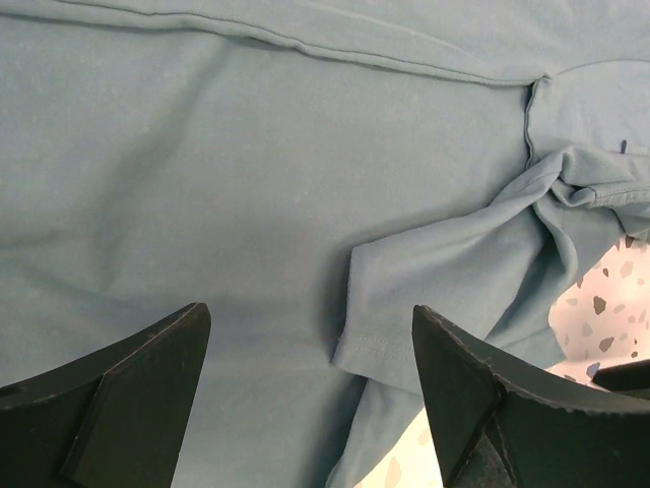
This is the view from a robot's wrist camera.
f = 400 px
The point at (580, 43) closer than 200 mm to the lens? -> no
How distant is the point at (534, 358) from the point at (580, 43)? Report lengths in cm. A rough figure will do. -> I get 24 cm.
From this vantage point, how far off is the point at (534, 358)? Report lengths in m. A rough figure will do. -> That's 0.30 m.
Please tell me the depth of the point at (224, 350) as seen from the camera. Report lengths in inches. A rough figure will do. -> The depth is 8 in.
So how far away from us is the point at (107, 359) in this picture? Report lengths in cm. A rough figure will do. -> It's about 9 cm away.
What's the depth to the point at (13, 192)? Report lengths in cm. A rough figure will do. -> Approximately 16 cm.
